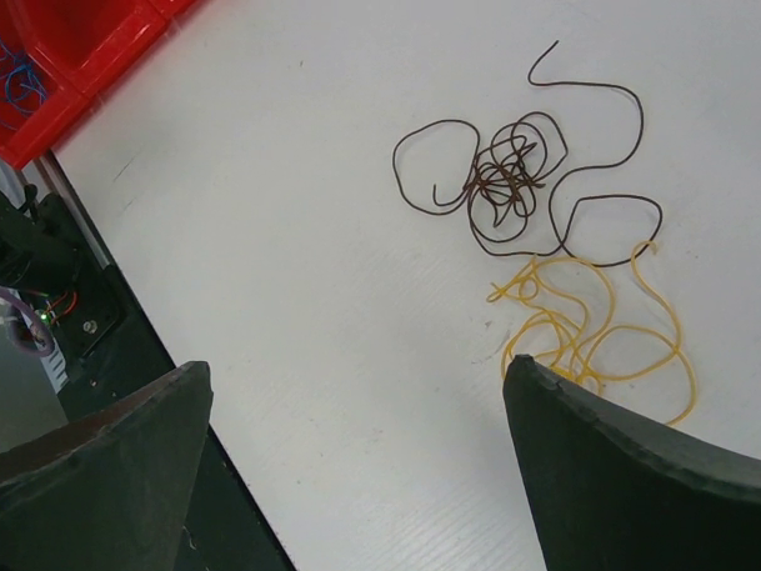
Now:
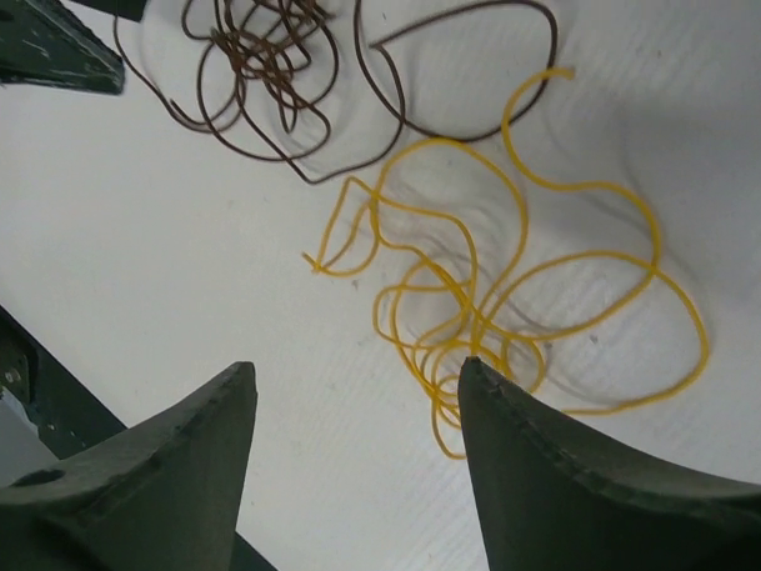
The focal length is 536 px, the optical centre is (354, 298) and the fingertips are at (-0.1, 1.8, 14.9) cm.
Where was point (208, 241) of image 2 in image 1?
[387, 271]
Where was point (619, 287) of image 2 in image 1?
[655, 357]
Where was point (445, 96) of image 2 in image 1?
[588, 240]
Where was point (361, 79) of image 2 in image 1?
[546, 217]
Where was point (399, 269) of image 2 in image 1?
[525, 320]
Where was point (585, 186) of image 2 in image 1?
[649, 305]
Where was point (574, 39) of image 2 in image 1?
[663, 234]
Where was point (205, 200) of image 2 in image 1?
[402, 246]
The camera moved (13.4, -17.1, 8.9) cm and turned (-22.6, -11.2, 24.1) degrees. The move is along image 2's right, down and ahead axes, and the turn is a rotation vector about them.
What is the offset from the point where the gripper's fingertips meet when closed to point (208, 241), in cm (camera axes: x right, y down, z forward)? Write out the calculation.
Same point in image 1: (387, 271)
Lens distortion: small
Corrected for the turn = (387, 271) rotated by (22.6, 11.2, -24.1) degrees = (438, 7)
Disparity in y = 7 − 241 = -234 px
Pixels from centre = 7 − 298 = -291 px
Depth = (focal length × move down − pixels from centre × move ahead) ÷ disparity = (536 × (-17.1) − (-291) × 8.9) ÷ (-234) = (-9165.6 − (-2589.9)) ÷ (-234) = -6575.7 ÷ (-234) = 28.1 cm
Right of the camera = (x − centre x) × depth ÷ focal length = (208 − 354) × 28.1 ÷ 536 = -7.7 cm
Down from the camera = (y − centre y) × depth ÷ focal length = (241 − 298) × 28.1 ÷ 536 = -3.0 cm
Offset = (right, down, depth) − fingertips = (-7.7, -3.0, 28.1) − (-0.1, 1.8, 14.9) = (-7.6, -4.8, 13.2) cm
Would the fingertips close on that exact spot? no
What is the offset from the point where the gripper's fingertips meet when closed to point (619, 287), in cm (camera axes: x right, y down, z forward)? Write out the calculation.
Same point in image 1: (655, 357)
Lens distortion: small
Corrected for the turn = (655, 357) rotated by (22.6, 11.2, -24.1) degrees = (795, -52)
Disparity in y = -52 − 287 = -339 px
Pixels from centre = -52 − 298 = -350 px
Depth = (focal length × move down − pixels from centre × move ahead) ÷ disparity = (536 × (-17.1) − (-350) × 8.9) ÷ (-339) = (-9165.6 − (-3115)) ÷ (-339) = -6050.6 ÷ (-339) = 17.8 cm
Right of the camera = (x − centre x) × depth ÷ focal length = (619 − 354) × 17.8 ÷ 536 = 8.8 cm
Down from the camera = (y − centre y) × depth ÷ focal length = (287 − 298) × 17.8 ÷ 536 = -0.4 cm
Offset = (right, down, depth) − fingertips = (8.8, -0.4, 17.8) − (-0.1, 1.8, 14.9) = (8.9, -2.2, 2.9) cm
Would the fingertips close on that exact spot? no
